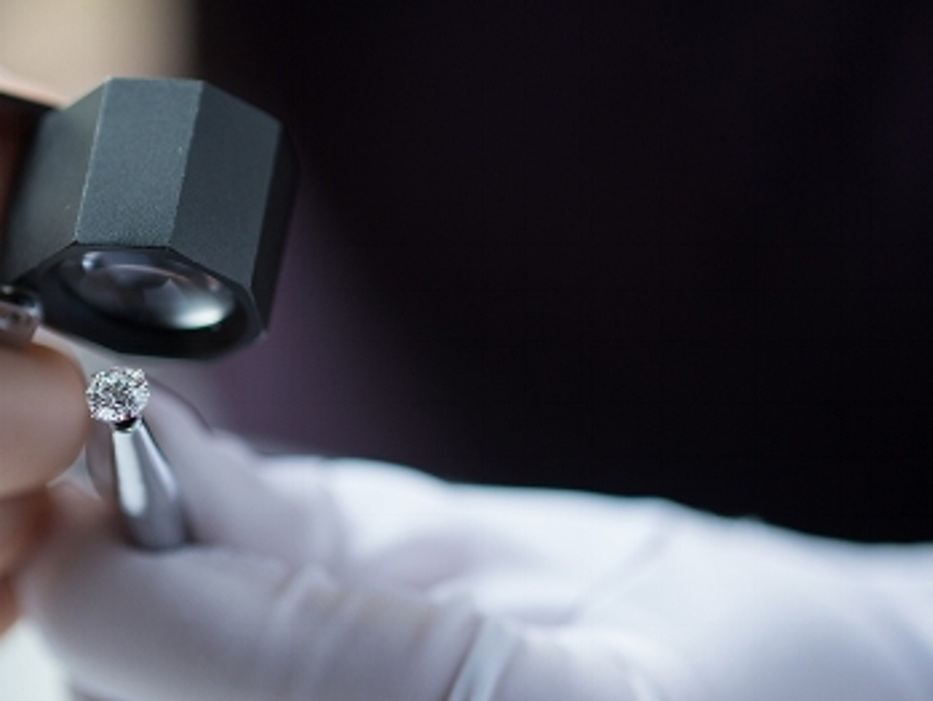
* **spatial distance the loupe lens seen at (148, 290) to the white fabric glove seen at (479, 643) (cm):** 6
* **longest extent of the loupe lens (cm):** 2
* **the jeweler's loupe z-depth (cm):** 17
